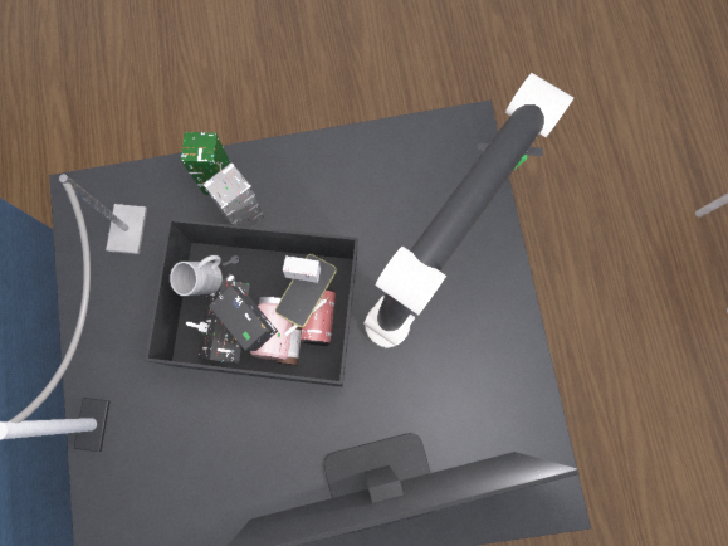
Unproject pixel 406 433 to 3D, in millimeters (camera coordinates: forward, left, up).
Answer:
(1322, -92, -350)

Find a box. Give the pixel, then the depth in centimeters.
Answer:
(203, 156), 123.3 centimeters

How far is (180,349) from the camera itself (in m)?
1.347

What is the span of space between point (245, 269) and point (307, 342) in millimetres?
232

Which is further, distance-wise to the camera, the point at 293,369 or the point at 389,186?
the point at 389,186

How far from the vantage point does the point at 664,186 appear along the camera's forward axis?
243.4cm

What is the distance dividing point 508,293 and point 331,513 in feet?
2.125

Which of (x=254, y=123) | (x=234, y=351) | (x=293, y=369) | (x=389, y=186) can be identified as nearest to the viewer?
(x=234, y=351)

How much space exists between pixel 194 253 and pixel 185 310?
0.136 meters

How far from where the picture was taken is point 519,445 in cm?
132.7

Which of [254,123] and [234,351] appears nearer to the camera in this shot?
[234,351]

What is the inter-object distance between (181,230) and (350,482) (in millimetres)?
661

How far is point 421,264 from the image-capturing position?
0.924m

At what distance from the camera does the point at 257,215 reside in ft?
4.542

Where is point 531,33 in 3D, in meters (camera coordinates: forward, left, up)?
(2.566, -0.680, 0.983)

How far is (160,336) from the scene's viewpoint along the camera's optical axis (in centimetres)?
123.9

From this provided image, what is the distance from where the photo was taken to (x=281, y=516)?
113.1 centimetres

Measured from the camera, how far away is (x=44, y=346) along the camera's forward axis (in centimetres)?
163.5
